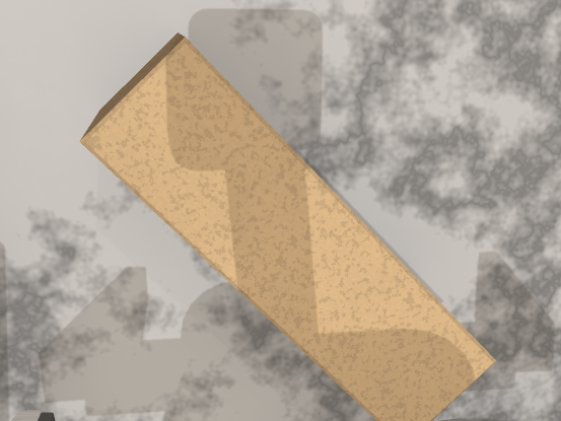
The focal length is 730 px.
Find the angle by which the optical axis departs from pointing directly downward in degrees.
17
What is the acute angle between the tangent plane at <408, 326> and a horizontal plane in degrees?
0
